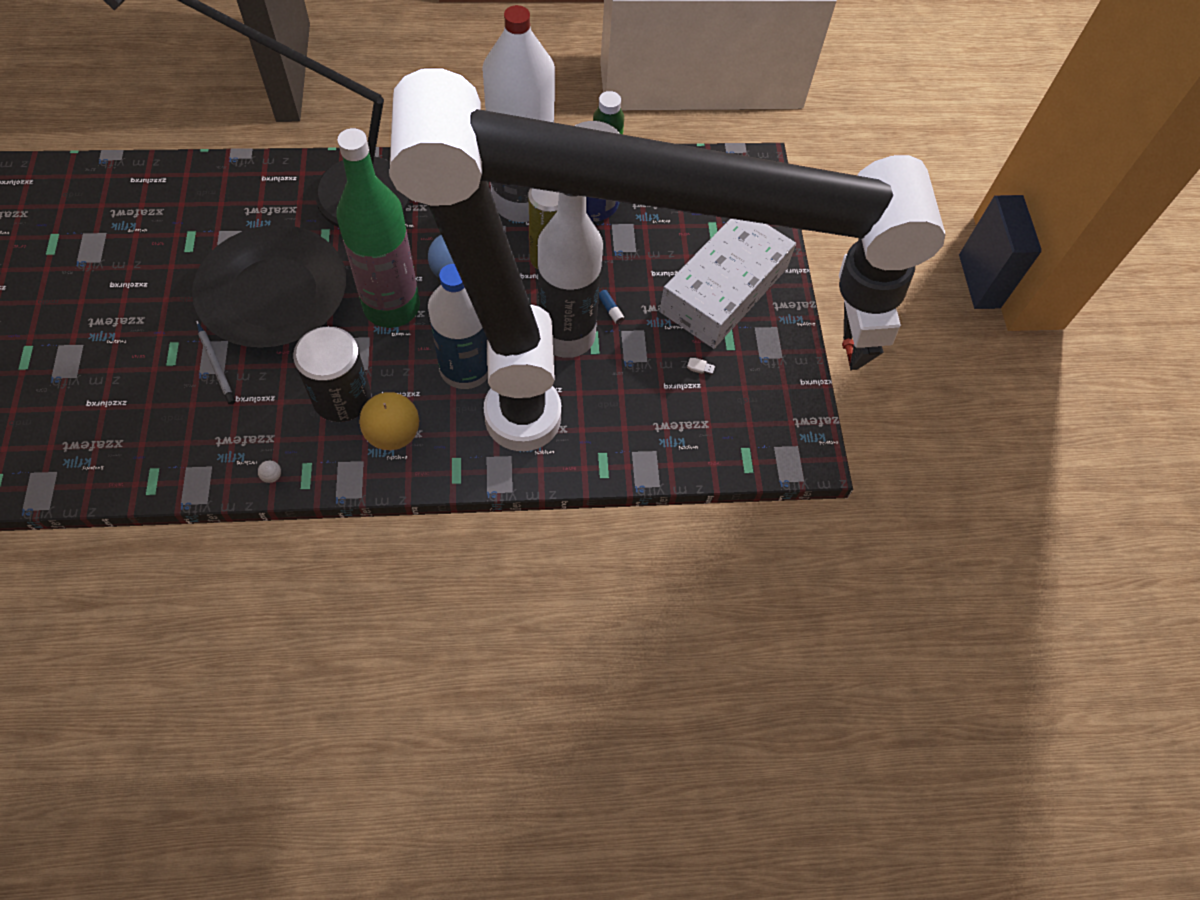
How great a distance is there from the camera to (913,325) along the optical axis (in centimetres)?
238.2

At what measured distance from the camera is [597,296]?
1204 millimetres

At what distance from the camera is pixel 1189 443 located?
2.27m

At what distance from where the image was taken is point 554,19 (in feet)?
9.21

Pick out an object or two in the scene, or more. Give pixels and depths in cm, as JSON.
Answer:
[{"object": "ball", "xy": [269, 471], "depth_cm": 116.1}, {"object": "plate", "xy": [269, 285], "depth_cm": 130.6}]

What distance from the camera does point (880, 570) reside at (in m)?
2.09

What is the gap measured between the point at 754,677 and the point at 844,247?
114.4cm

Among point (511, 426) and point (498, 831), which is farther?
point (498, 831)

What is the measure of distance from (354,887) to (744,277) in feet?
4.22

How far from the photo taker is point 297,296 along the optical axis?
1301 mm

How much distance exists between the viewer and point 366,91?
46.79 inches

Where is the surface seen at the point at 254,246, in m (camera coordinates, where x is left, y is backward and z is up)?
(0.469, -1.324, 0.276)

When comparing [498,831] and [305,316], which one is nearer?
[305,316]

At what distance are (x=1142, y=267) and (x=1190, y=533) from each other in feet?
2.43

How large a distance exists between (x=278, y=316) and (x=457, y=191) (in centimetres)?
57.2

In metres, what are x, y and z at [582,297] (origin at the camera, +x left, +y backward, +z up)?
(0.021, -1.170, 0.183)

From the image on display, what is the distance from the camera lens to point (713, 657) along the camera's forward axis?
198.3 cm

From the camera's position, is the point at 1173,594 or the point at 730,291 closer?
the point at 730,291
